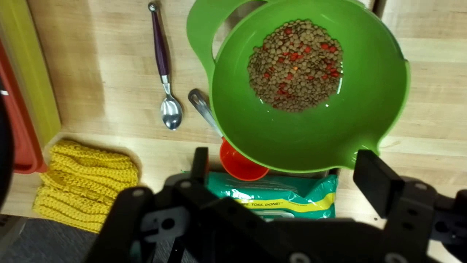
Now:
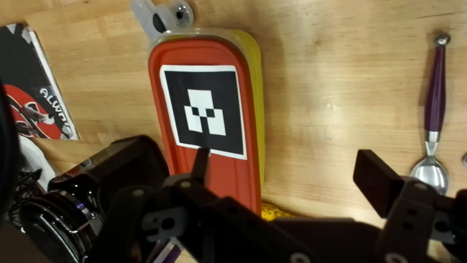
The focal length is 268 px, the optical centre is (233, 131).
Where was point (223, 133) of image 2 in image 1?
out of view
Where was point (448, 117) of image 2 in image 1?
[174, 66]
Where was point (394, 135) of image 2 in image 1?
[146, 79]
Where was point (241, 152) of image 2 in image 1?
[7, 88]
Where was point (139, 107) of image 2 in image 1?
out of view
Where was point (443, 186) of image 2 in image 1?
[178, 115]
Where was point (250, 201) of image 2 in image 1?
[29, 133]
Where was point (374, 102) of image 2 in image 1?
[127, 52]
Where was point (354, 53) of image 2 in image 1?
[104, 10]
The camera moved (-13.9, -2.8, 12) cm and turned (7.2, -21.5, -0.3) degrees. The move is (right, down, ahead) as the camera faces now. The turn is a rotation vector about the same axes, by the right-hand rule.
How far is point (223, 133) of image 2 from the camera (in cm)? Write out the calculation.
In image 1: out of view, so can't triangulate
Depth ≈ 27.4 cm
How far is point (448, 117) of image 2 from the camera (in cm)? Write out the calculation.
In image 1: (174, 66)
Lens distortion: small
With the camera's turn undone = (174, 66) rotated by (-7.2, 21.5, 0.3) degrees = (276, 102)
Parallax in x = 276 − 448 = -172 px
Pixels from centre = 276 − 233 = 43 px
Depth = (focal length × move right − pixels from centre × move ahead) ÷ parallax = (268 × (-13.9) − 43 × 12) ÷ (-172) = (-3725.2 − 516) ÷ (-172) = -4241.2 ÷ (-172) = 24.7 cm
